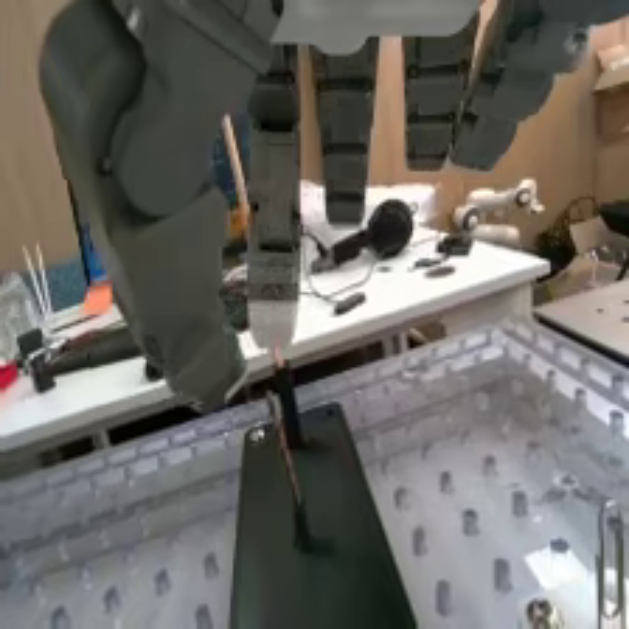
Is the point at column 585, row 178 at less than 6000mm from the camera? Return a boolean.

true

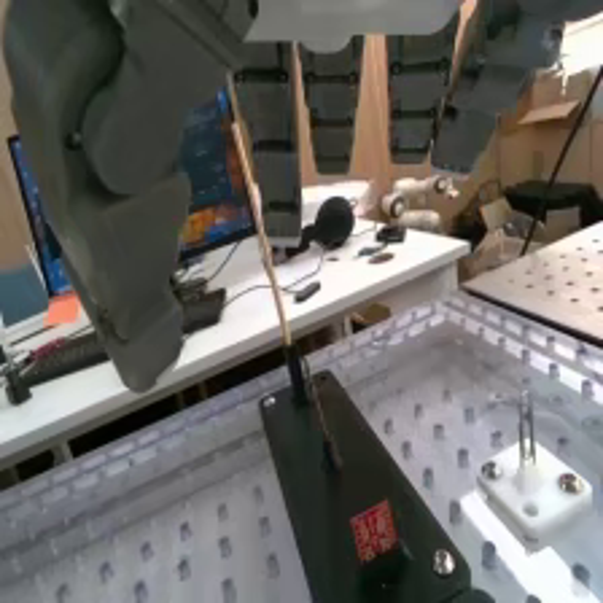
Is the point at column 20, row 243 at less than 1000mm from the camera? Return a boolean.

false

